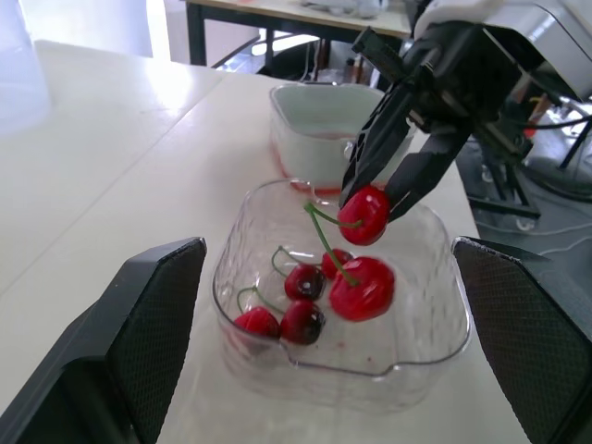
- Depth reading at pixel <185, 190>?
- 15.3 inches
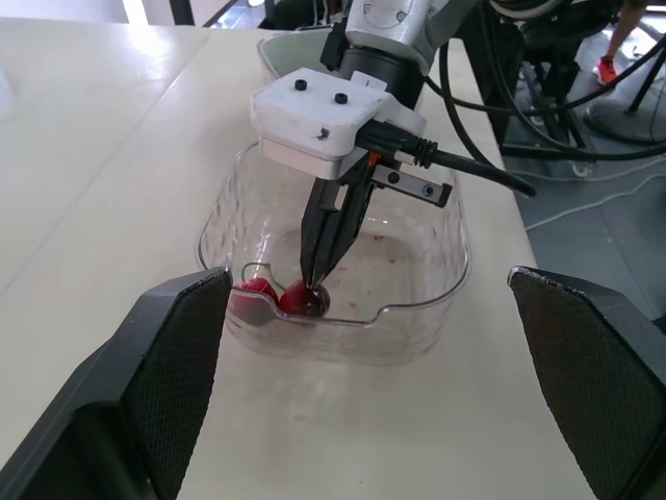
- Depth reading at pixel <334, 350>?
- 10.1 inches
